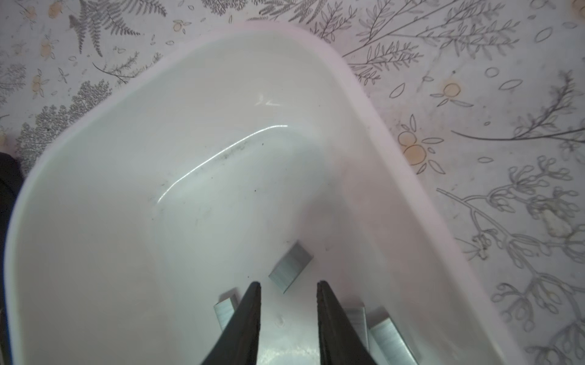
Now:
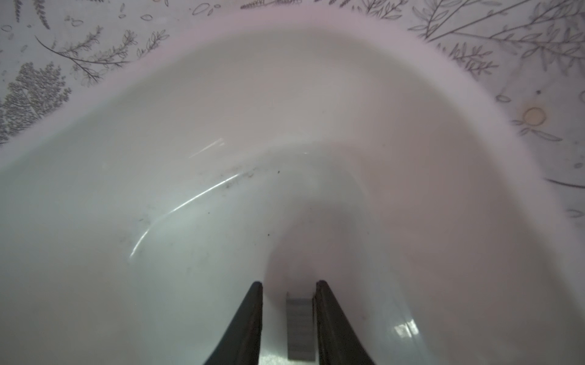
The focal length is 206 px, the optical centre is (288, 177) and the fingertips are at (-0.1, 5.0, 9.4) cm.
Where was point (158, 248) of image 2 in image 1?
[174, 205]
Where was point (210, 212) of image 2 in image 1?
[213, 177]
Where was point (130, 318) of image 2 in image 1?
[153, 260]
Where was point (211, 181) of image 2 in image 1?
[213, 153]
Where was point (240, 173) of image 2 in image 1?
[234, 145]
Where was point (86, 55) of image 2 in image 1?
[127, 72]
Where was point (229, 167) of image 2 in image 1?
[226, 142]
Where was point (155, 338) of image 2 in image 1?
[171, 273]
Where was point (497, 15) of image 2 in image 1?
[421, 19]
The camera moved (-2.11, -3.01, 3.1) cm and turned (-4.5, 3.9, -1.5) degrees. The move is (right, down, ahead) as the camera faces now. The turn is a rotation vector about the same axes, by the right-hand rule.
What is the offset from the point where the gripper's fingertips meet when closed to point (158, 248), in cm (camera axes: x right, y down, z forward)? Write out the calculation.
Match in image 1: (174, 205)
Lens distortion: small
With the camera's turn undone = (174, 205) rotated by (4.5, -3.9, 1.5) degrees = (155, 186)
Disparity in y = 186 - 248 = -62 px
Pixels from centre = 186 - 177 = 9 px
Depth = (focal length * move down - pixels from centre * move ahead) / disparity = (206 * (-3.01) - 9 * 3.1) / (-62) = (-620.06 - 27.9) / (-62) = -647.96 / (-62) = 10.5 cm
Right of the camera ~ -6.7 cm
Down from the camera ~ 3.4 cm
From the fingertips = (right, down, depth) - fingertips = (-6.7, 3.4, 10.5) - (-0.1, 5.0, 9.4) = (-6.6, -1.6, 1.1) cm
Between the fingers? no
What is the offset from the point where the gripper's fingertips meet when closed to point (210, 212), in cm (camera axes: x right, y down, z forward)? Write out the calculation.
Match in image 1: (213, 177)
Lens distortion: small
With the camera's turn undone = (213, 177) rotated by (4.5, -3.9, 1.5) degrees = (197, 158)
Disparity in y = 158 - 212 = -54 px
Pixels from centre = 158 - 177 = -19 px
Depth = (focal length * move down - pixels from centre * move ahead) / disparity = (206 * (-3.01) - (-19) * 3.1) / (-54) = (-620.06 - (-58.9)) / (-54) = -561.16 / (-54) = 10.4 cm
Right of the camera = (x - centre x) * depth / focal length = (210 - 288) * 10.4 / 206 = -3.9 cm
Down from the camera = (y - centre y) * depth / focal length = (212 - 177) * 10.4 / 206 = 1.8 cm
From the fingertips = (right, down, depth) - fingertips = (-3.9, 1.8, 10.4) - (-0.1, 5.0, 9.4) = (-3.8, -3.2, 1.0) cm
Between the fingers? no
